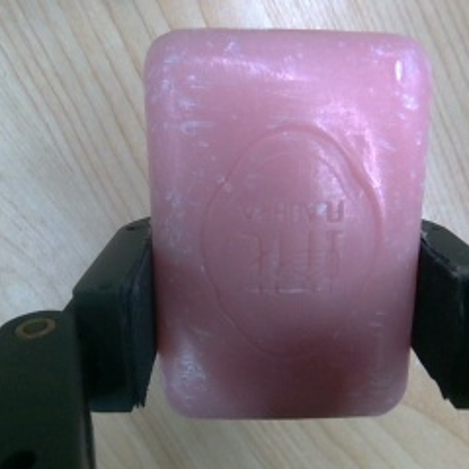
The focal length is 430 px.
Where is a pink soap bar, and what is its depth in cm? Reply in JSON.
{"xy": [288, 110], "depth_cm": 6.6}
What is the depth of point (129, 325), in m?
0.067
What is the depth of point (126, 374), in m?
0.068
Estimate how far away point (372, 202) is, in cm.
7.1
